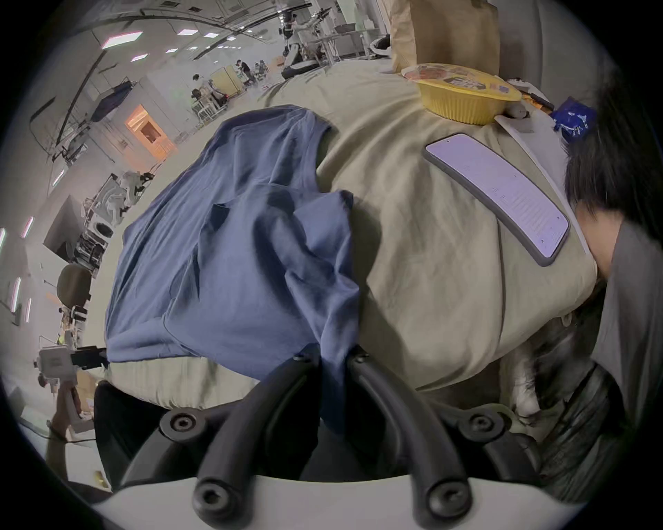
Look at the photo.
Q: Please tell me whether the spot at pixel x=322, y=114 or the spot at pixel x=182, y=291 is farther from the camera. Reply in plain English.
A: Looking at the spot at pixel x=322, y=114 and the spot at pixel x=182, y=291, the one further back is the spot at pixel x=322, y=114.
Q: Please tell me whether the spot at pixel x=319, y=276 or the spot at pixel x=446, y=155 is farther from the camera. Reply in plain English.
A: Looking at the spot at pixel x=319, y=276 and the spot at pixel x=446, y=155, the one further back is the spot at pixel x=446, y=155.
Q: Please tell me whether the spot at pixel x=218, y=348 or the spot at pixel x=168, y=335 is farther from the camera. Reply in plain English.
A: Looking at the spot at pixel x=218, y=348 and the spot at pixel x=168, y=335, the one further back is the spot at pixel x=168, y=335.
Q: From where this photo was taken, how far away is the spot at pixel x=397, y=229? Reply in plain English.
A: In camera coordinates, the spot at pixel x=397, y=229 has a depth of 13.9 cm.
